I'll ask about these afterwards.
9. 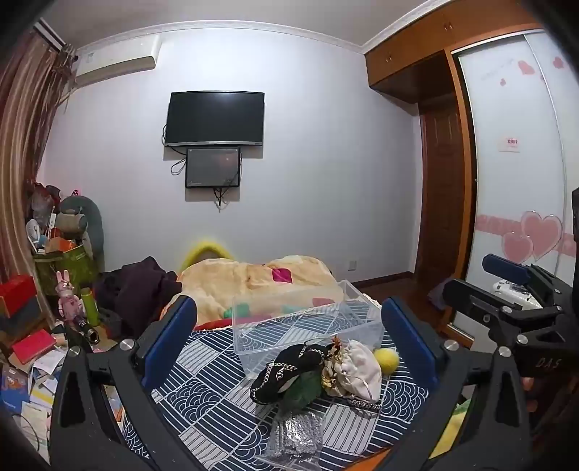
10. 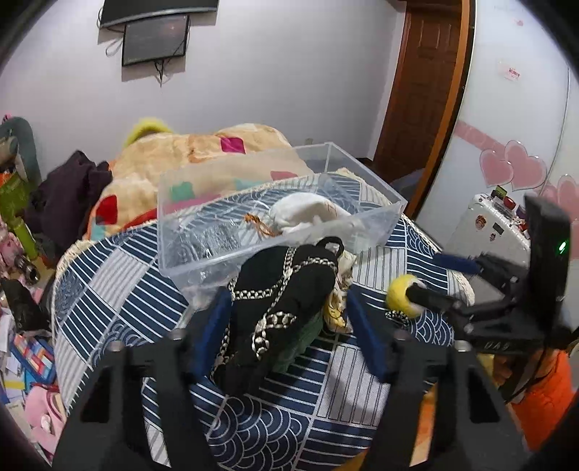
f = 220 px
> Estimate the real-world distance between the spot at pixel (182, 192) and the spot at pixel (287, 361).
approx. 0.244 m
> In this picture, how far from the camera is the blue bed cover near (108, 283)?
approx. 0.199 m
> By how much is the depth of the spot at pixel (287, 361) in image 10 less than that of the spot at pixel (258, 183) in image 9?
1.481 m
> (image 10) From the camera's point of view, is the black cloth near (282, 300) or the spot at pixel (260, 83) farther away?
the spot at pixel (260, 83)
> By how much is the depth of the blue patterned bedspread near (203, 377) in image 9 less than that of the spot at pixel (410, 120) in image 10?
1.386 m
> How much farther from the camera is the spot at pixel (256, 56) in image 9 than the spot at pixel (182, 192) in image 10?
1.146 m
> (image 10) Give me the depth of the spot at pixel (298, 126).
approx. 1.663 m
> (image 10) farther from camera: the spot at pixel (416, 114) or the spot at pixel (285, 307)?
the spot at pixel (416, 114)
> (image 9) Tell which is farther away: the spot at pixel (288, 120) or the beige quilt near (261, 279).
the spot at pixel (288, 120)
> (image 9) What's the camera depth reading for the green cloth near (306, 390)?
approx. 0.240 m
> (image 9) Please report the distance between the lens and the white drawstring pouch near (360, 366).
approx. 0.263 m
